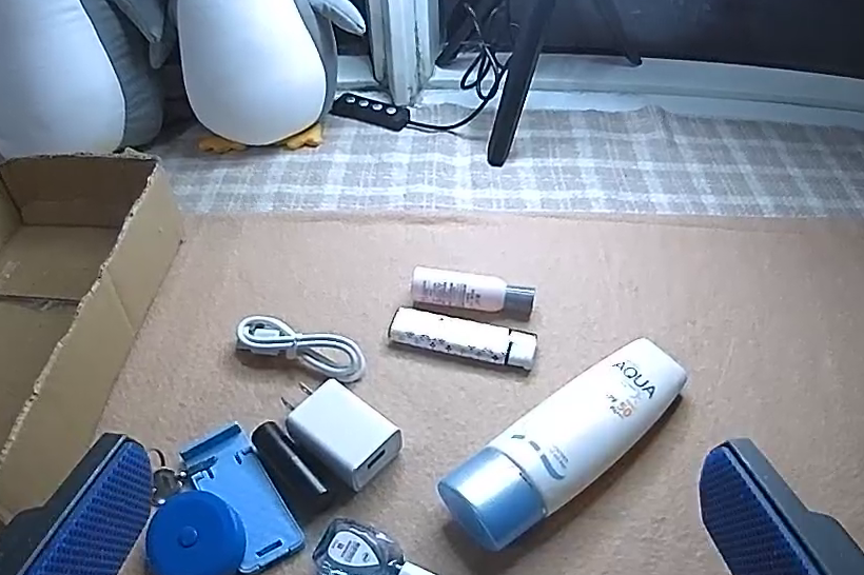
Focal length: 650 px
### Which side of the large white bottle @ (581, 431), left or right, should a spoon go if it must sit between the large white bottle @ (581, 431) and the white charger in the picture?
Left

### Which way would a fan aimed from the white charger at the large white bottle @ (581, 431) push the air, left or right as seen by the camera?
Right

